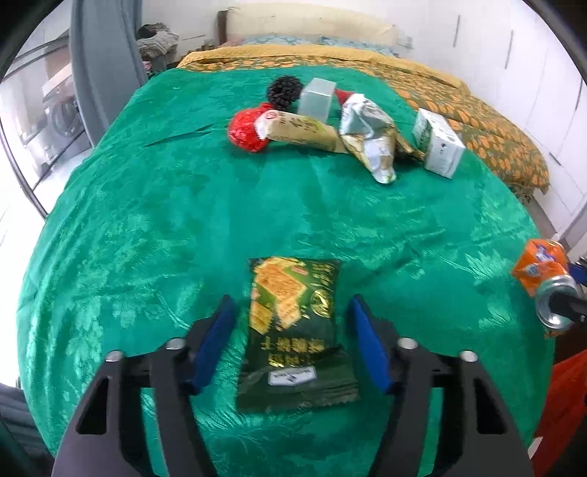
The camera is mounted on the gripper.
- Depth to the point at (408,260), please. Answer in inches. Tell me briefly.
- In camera coordinates, the point at (408,260) has a depth of 5.5 in.
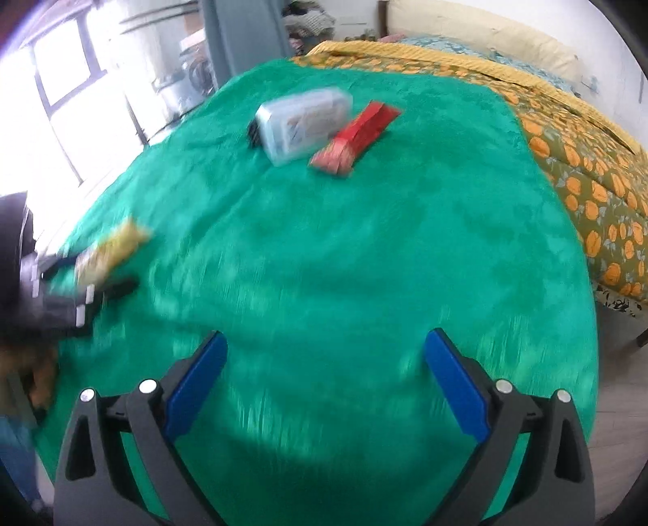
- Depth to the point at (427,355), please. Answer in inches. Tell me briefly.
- In camera coordinates, the point at (427,355) has a depth of 4.1 in.
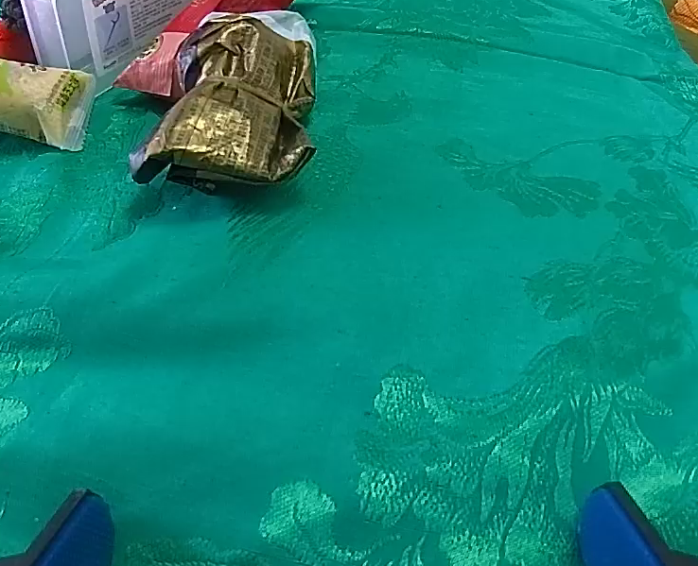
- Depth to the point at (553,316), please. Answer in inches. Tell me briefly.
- In camera coordinates, the point at (553,316) has a depth of 5.4 in.
